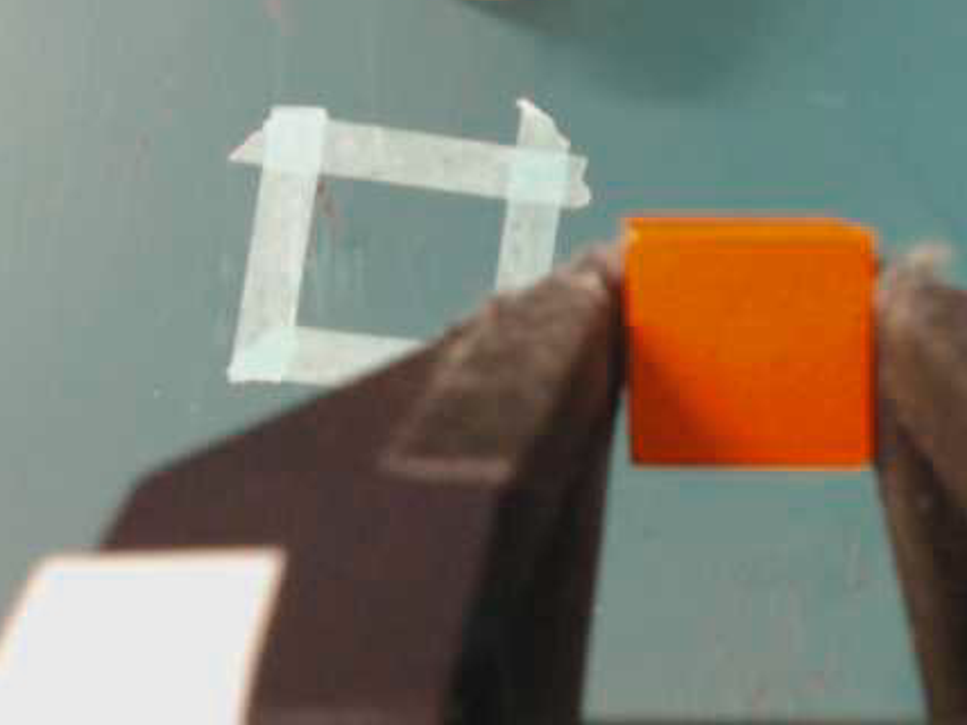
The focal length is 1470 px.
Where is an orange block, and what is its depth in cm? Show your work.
Position in the image: (748, 311)
Edges: (750, 220), (750, 465)
Size in the image = 465 - 220 = 245 px
True size ≈ 2.5 cm
Distance from the camera = focal length · true size / size in the image = 1470 · 2.5 / 245 = 15.0 cm
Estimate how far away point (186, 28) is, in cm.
30.8
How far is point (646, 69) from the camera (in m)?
0.324
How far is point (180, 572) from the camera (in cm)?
7.5
